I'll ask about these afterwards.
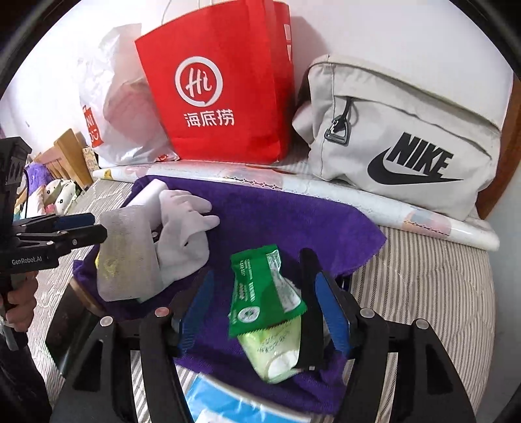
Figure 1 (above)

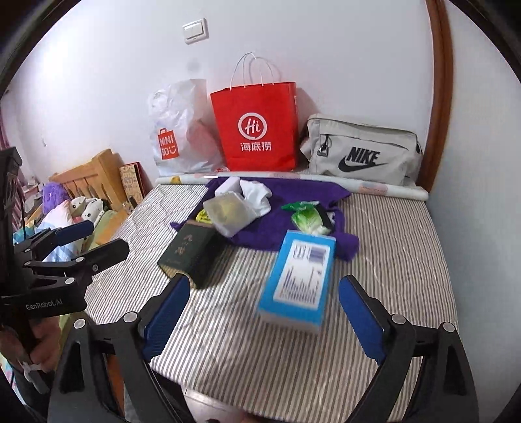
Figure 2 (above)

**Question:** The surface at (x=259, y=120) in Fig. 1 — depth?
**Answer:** 26.2 cm

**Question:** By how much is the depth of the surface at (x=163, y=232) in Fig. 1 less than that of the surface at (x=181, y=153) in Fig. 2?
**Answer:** 35.8 cm

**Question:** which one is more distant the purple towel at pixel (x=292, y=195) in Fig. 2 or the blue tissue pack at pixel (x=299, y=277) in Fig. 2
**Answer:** the purple towel

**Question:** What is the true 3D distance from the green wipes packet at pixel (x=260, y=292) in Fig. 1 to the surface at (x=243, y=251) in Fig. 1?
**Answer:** 8.0 cm

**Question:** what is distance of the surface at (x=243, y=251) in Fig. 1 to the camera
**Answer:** 22.8 cm

